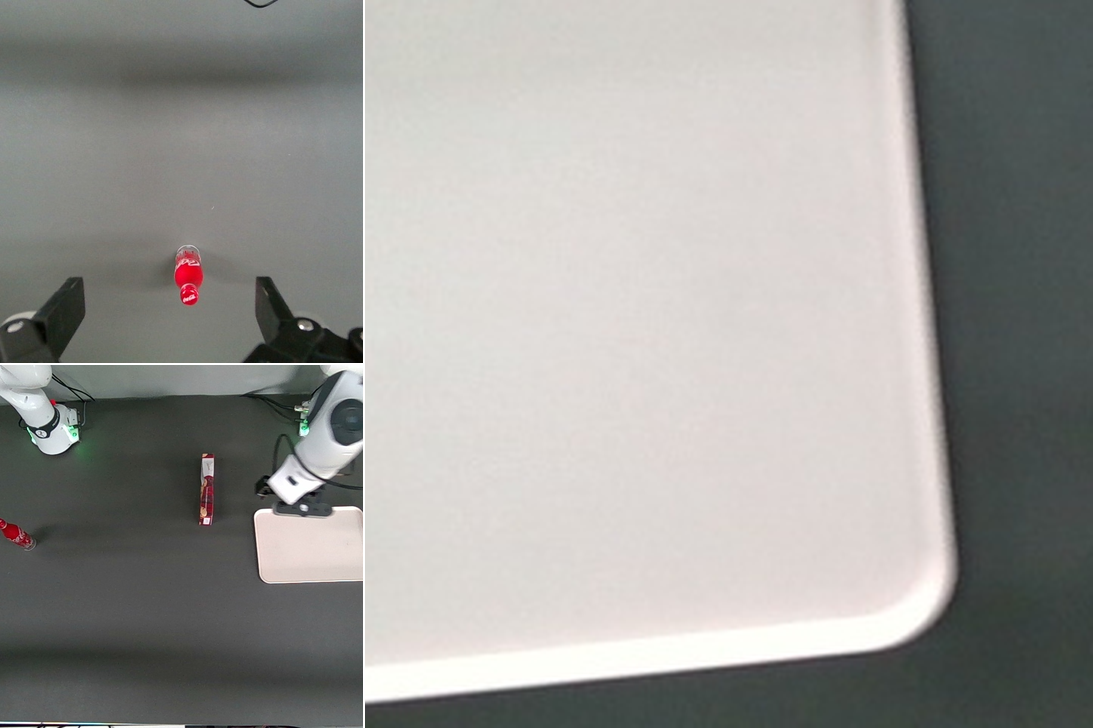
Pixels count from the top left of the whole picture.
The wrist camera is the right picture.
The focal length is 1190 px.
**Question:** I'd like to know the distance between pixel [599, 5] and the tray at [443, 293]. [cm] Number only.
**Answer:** 11.3

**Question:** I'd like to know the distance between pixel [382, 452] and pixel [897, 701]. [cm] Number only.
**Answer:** 21.4

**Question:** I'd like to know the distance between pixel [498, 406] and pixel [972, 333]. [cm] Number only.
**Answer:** 17.2

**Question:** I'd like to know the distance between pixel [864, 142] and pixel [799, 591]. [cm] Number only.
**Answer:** 16.8

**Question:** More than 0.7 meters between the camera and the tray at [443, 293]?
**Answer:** No.

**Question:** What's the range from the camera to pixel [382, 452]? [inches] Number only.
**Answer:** 18.2

